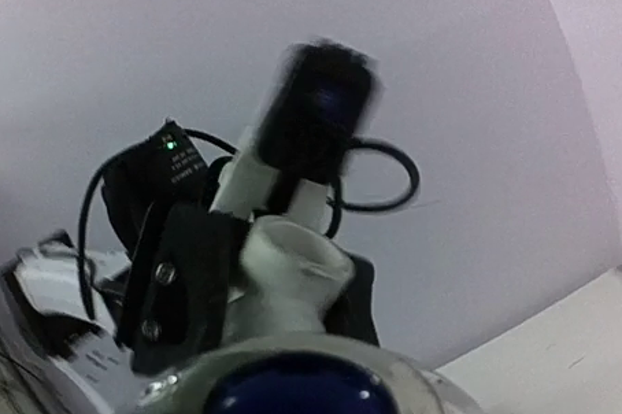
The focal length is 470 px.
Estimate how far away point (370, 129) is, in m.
0.65
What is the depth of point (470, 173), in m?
0.68
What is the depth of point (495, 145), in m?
0.67
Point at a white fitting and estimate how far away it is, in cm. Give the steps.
Pixel: (296, 270)
Endpoints: (245, 277), (336, 298)
Size in the image = √((336 − 245)² + (298 − 277)²) = 93 px
True size ≈ 3.1 cm
Distance from the camera = focal length × true size / size in the image = 470 × 3.1 / 93 = 15.7 cm
